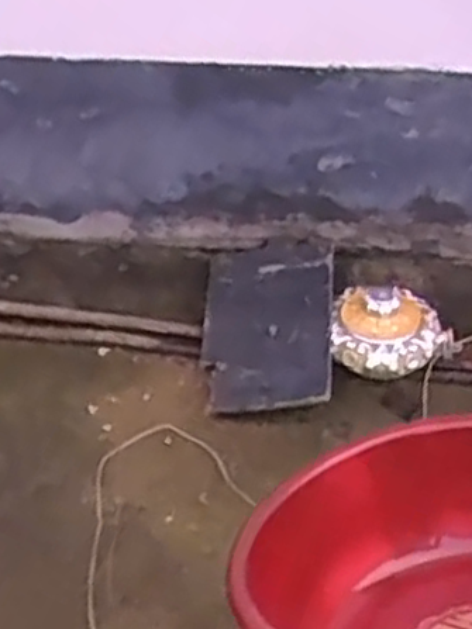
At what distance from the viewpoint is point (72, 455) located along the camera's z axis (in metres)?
1.549

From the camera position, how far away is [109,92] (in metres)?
1.478

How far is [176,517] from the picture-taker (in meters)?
1.491

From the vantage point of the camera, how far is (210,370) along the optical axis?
1595 millimetres

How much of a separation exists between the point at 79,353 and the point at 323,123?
1.847 ft

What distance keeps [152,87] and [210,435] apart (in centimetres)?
55.5

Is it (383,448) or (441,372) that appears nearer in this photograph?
(383,448)

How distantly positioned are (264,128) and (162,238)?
0.319m

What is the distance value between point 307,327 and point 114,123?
454 mm

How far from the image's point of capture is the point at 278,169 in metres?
1.575

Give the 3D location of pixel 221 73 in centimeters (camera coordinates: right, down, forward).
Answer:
(-2.1, -36.4, 142.5)

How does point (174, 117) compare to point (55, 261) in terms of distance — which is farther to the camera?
point (55, 261)

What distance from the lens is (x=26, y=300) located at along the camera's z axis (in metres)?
1.689

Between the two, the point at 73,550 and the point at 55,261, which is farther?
the point at 55,261

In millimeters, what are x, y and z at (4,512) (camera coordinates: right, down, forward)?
(-348, 299, 1500)

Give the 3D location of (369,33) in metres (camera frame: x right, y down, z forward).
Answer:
(0.194, -0.409, 1.352)

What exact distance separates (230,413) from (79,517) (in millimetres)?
279

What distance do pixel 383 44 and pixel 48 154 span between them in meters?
0.584

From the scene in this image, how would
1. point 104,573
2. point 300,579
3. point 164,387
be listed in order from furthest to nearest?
point 164,387
point 104,573
point 300,579

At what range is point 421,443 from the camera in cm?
89.4

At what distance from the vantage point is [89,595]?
1434 mm

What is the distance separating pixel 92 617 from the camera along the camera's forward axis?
55.39 inches

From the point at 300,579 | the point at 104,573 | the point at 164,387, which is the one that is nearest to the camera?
the point at 300,579
